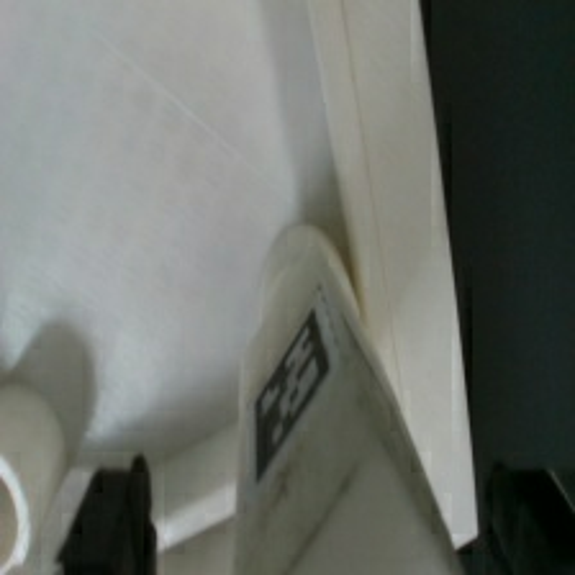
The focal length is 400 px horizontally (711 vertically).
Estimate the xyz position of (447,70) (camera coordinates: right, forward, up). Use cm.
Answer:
(5.6, 14.6, 4.3)

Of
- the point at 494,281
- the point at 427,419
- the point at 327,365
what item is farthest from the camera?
the point at 494,281

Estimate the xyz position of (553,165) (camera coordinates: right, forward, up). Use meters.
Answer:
(0.099, 0.153, 0.025)

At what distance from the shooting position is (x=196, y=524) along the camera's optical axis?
0.498 ft

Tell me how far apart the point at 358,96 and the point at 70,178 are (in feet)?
0.335

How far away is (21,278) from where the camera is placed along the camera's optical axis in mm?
150

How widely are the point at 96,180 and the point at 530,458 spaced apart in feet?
0.608

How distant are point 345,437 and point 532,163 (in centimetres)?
12.3

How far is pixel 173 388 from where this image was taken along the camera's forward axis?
0.523ft

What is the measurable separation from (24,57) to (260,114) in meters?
0.080

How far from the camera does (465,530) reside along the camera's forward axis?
0.144 meters

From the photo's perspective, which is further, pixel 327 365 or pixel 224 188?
pixel 224 188

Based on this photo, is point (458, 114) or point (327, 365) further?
point (458, 114)

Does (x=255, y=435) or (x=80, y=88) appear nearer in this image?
(x=255, y=435)

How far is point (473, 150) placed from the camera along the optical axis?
0.151 meters

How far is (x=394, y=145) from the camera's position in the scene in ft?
0.394

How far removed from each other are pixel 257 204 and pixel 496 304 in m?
0.097

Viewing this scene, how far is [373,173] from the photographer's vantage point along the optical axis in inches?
4.79

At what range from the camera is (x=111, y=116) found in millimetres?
142

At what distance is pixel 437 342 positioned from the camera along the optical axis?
0.430 feet

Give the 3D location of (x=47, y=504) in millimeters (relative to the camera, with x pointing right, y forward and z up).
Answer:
(-92, 152, -47)

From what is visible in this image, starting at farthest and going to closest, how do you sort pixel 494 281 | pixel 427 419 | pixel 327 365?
pixel 494 281
pixel 427 419
pixel 327 365

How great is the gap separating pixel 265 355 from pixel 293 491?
43 mm
